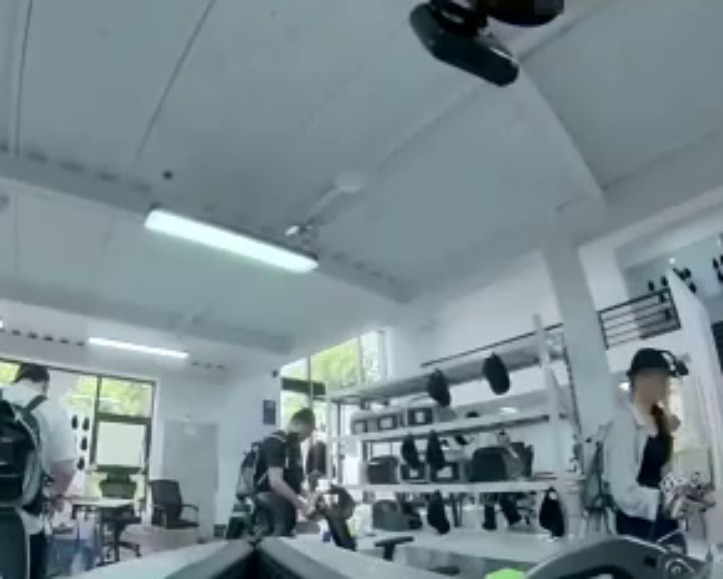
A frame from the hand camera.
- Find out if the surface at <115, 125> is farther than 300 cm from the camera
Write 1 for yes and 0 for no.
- 0
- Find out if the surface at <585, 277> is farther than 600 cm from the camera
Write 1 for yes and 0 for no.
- 0
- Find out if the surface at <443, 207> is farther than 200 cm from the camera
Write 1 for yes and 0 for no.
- 1
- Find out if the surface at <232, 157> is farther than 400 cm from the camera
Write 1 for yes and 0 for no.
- 0
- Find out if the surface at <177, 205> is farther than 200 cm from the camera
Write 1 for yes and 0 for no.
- 1
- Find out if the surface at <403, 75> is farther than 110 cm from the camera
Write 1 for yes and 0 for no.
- 1
